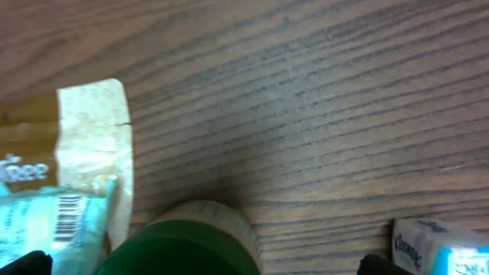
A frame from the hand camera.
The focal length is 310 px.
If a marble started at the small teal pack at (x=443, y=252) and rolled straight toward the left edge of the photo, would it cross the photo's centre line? yes
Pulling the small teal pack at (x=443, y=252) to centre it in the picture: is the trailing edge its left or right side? right
